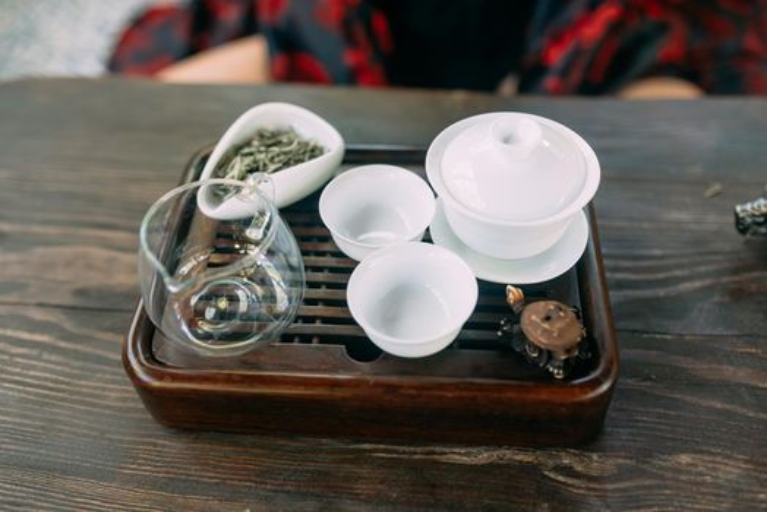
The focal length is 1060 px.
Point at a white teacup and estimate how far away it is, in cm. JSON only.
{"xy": [412, 297], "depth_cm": 59.9}
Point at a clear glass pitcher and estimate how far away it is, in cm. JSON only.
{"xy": [220, 266], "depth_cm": 61.8}
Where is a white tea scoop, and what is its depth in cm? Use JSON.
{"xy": [284, 177], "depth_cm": 63.3}
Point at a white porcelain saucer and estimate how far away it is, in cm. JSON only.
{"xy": [515, 266], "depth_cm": 59.3}
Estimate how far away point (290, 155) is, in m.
0.659
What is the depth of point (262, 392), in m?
0.564
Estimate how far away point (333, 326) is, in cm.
59.1
